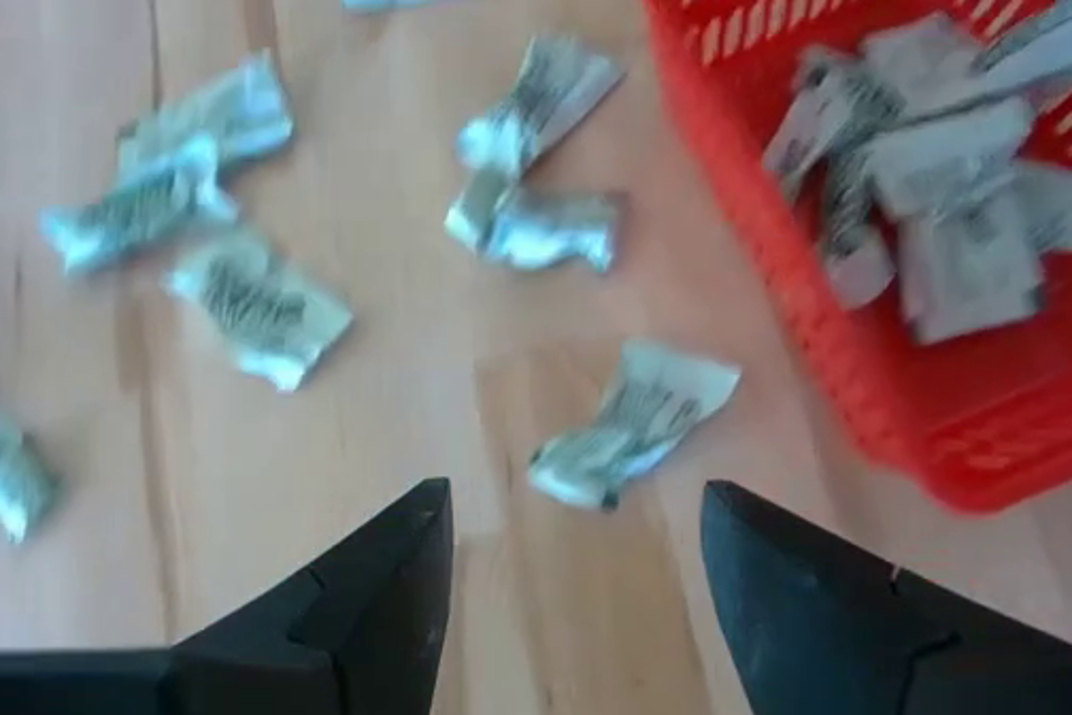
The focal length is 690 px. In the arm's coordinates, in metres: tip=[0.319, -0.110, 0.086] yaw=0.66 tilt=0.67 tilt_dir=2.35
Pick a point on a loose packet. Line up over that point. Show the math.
Loose packet: at (634, 422)
Going straight down, the gripper lands at: (584, 551)
Gap right in the picture ≈ 0.015 m
Gap up in the picture ≈ 0.033 m
Picture right, in the arm's axes = (cos(yaw), sin(yaw)) = (cos(0.66), sin(0.66)) = (0.790, 0.613)
Picture up, in the arm's axes = (-sin(yaw), cos(yaw)) = (-0.613, 0.790)
Move = gap right · picture right + gap up · picture up = 0.015 · (0.790, 0.613) + 0.033 · (-0.613, 0.790) = (-0.008, 0.035) m
Target = tip + move = (0.319, -0.110) + (-0.008, 0.035) = (0.311, -0.075) m
Length of the move = √((-0.008)² + 0.035²) = 0.036 m
Lined up before the move (within 0.02 m)? 0.036 ≥ 0.02, so no
